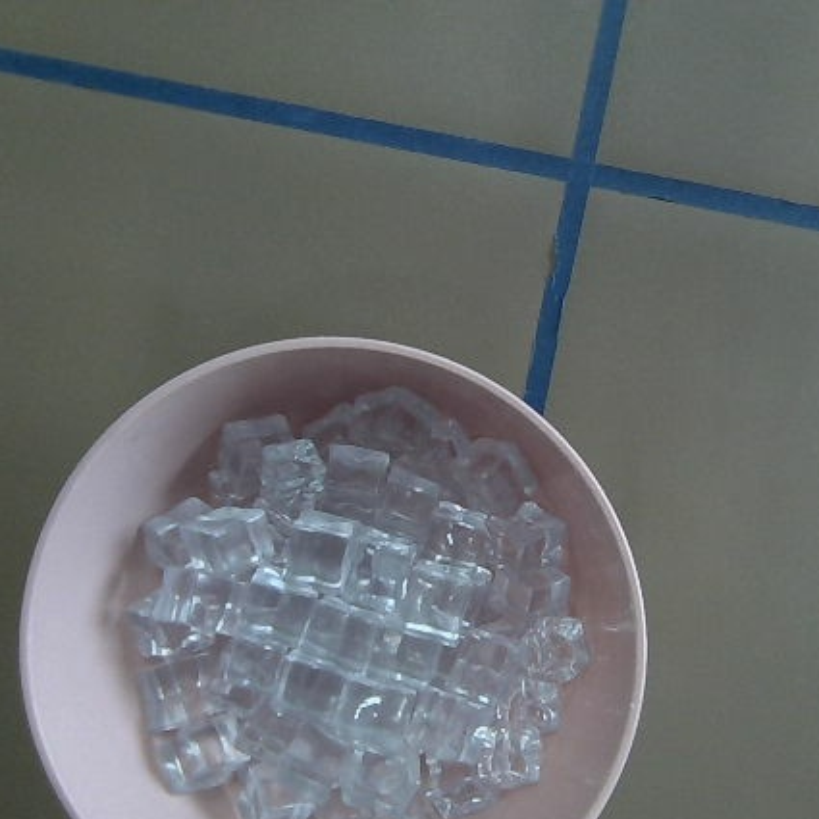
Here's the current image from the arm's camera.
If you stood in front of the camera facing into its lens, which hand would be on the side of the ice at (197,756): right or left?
right
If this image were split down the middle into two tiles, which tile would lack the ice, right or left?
right
